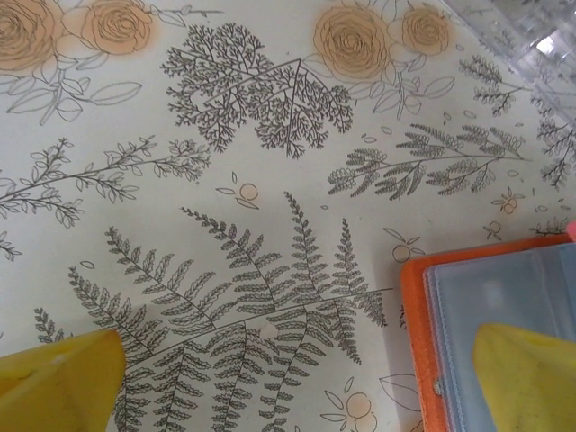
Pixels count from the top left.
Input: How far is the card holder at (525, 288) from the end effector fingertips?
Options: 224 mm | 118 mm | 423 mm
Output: 118 mm
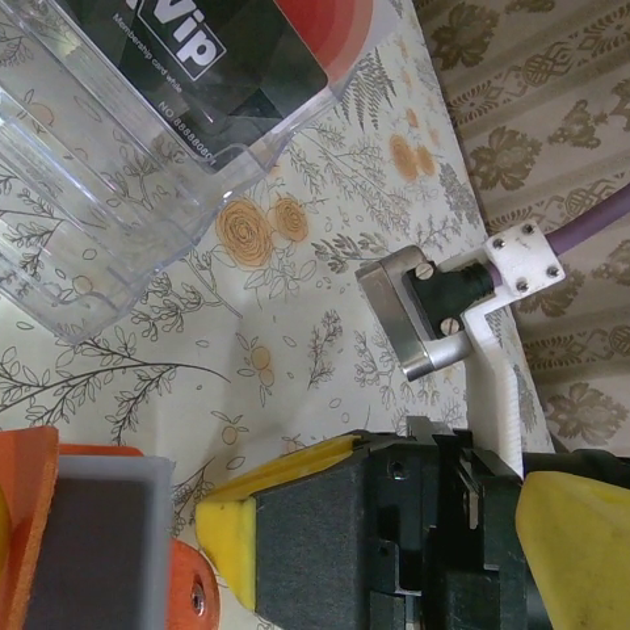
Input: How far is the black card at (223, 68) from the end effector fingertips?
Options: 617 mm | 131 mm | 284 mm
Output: 131 mm
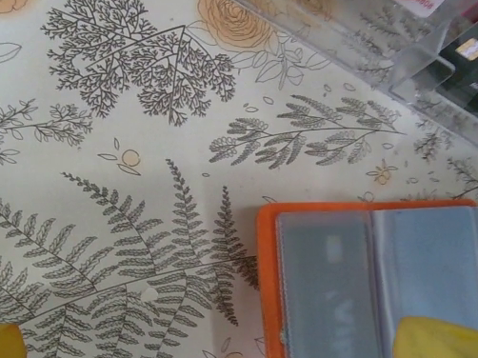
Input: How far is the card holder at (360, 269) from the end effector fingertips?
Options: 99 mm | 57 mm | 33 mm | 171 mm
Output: 99 mm
